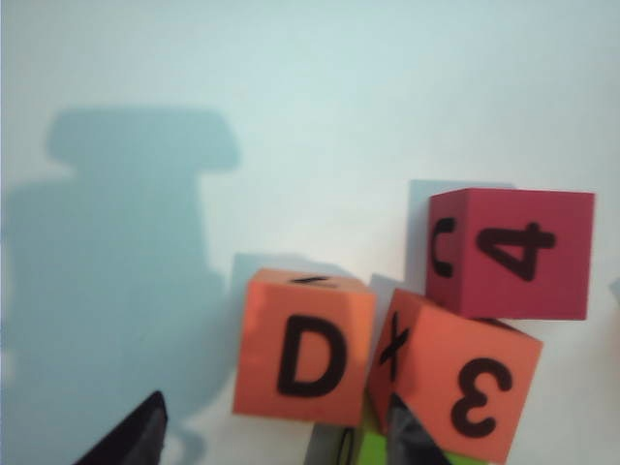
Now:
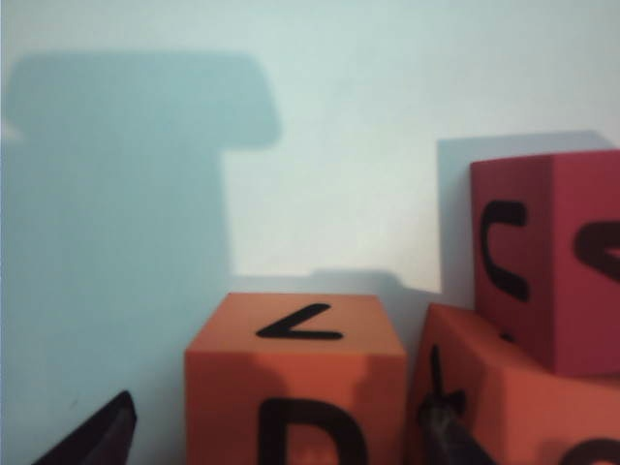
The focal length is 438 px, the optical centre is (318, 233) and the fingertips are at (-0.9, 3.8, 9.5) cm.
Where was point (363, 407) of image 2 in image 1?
[347, 325]
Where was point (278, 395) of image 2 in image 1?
[299, 313]
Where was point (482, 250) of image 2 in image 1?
[432, 252]
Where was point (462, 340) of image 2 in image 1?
[410, 299]
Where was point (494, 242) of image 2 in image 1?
[438, 246]
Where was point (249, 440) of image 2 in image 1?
[279, 339]
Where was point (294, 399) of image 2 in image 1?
[307, 316]
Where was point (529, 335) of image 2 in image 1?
[450, 297]
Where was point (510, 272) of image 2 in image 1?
[444, 262]
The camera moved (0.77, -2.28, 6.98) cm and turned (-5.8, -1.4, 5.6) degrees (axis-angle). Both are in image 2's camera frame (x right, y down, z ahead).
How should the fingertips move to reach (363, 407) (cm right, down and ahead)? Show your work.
Same point in image 1: (347, 325)
Lens distortion: small
Corrected for the turn = (347, 325) rotated by (5.8, 1.4, -5.6) degrees = (364, 276)
Disparity in y = 276 - 407 = -131 px
Pixels from centre = 276 - 233 = 43 px
Depth = (focal length · move down - pixels from centre · move ahead) / disparity = (438 · (-2.28) - 43 · 6.98) / (-131) = (-998.64 - 300.14) / (-131) = -1298.78 / (-131) = 9.9 cm
Right of the camera = (x - centre x) · depth / focal length = (363 - 318) · 9.9 / 438 = 1.0 cm
Down from the camera = (y - centre y) · depth / focal length = (407 - 233) · 9.9 / 438 = 3.9 cm
From the fingertips = (right, down, depth) - fingertips = (1.0, 3.9, 9.9) - (-0.9, 3.8, 9.5) = (1.9, 0.1, 0.4) cm
If I closed now, would that point be between the fingertips? yes
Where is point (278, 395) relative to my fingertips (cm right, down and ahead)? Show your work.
Same point in image 1: (299, 313)
Lens distortion: small
Corrected for the turn = (299, 313) rotated by (5.8, 1.4, -5.6) degrees = (316, 269)
Disparity in y = 269 - 395 = -126 px
Pixels from centre = 269 - 233 = 36 px
Depth = (focal length · move down - pixels from centre · move ahead) / disparity = (438 · (-2.28) - 36 · 6.98) / (-126) = (-998.64 - 251.28) / (-126) = -1249.92 / (-126) = 9.9 cm
Right of the camera = (x - centre x) · depth / focal length = (278 - 318) · 9.9 / 438 = -0.9 cm
Down from the camera = (y - centre y) · depth / focal length = (395 - 233) · 9.9 / 438 = 3.7 cm
From the fingertips = (right, down, depth) - fingertips = (-0.9, 3.7, 9.9) - (-0.9, 3.8, 9.5) = (0.0, -0.1, 0.4) cm
If I closed now, would that point be between the fingertips? yes
